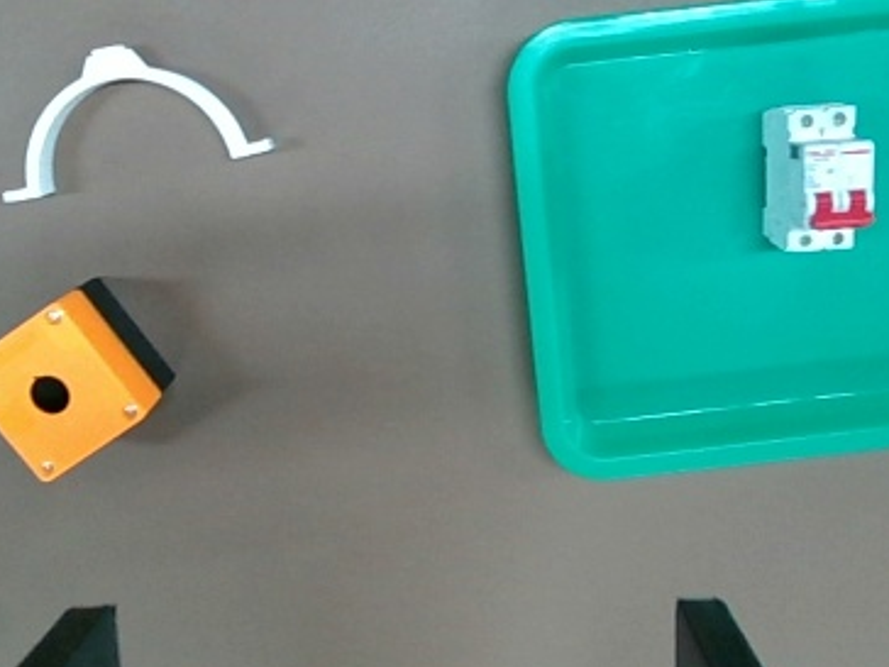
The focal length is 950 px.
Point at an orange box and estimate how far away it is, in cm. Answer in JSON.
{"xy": [76, 375], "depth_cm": 49.6}
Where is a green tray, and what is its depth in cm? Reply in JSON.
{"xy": [694, 345], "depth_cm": 56.3}
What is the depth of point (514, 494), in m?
0.584
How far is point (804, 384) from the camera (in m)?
0.569
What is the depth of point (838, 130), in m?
0.491
